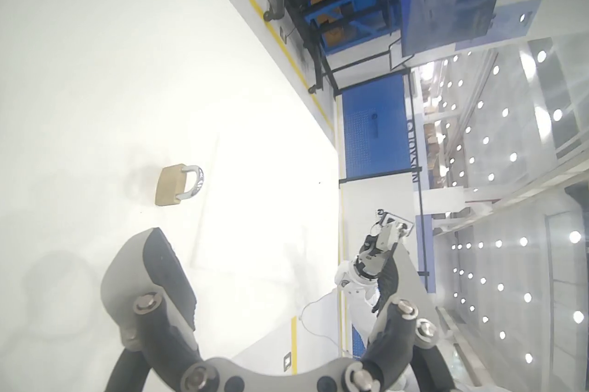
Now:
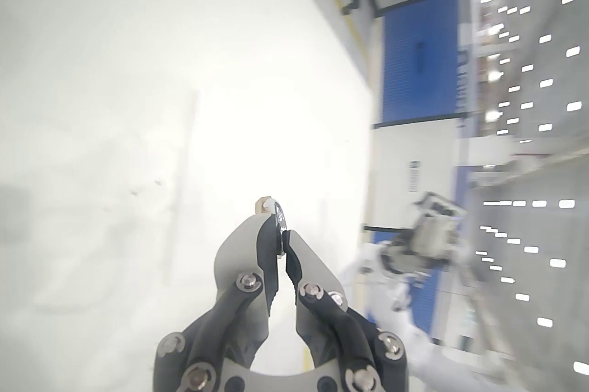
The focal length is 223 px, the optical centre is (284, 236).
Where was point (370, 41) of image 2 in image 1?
[332, 114]
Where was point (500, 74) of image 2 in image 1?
[443, 136]
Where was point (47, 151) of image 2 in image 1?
[131, 153]
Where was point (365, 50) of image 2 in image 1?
[329, 121]
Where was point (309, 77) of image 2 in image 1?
[289, 133]
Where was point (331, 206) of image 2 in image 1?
[311, 233]
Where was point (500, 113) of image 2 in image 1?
[447, 169]
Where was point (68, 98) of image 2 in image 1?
[146, 124]
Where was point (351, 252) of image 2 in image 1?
[331, 280]
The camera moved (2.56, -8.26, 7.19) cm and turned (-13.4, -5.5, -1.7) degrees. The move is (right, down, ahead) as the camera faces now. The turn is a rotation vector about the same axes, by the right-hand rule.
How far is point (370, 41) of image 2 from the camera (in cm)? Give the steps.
Same point in image 1: (332, 114)
Lens distortion: too large to triangulate
Estimated depth: about 278.0 cm
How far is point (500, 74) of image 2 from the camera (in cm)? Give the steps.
Same point in image 1: (443, 136)
Lens distortion: too large to triangulate
Estimated depth: about 245.1 cm
